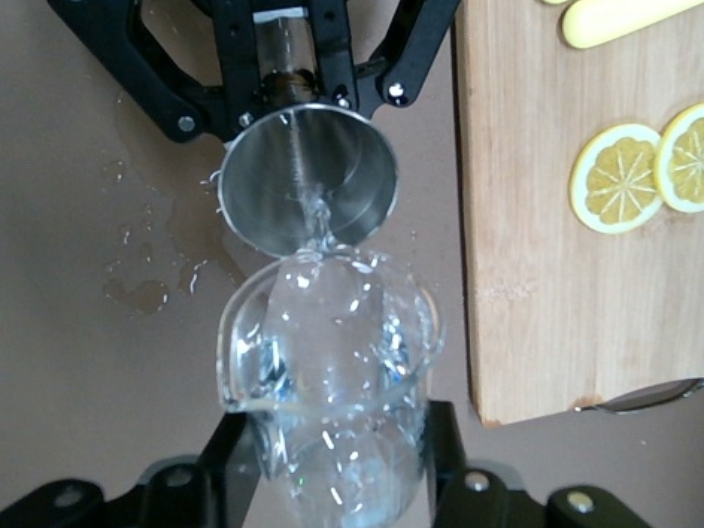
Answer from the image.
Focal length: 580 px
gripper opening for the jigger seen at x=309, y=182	45 mm
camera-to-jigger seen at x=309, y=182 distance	155 mm
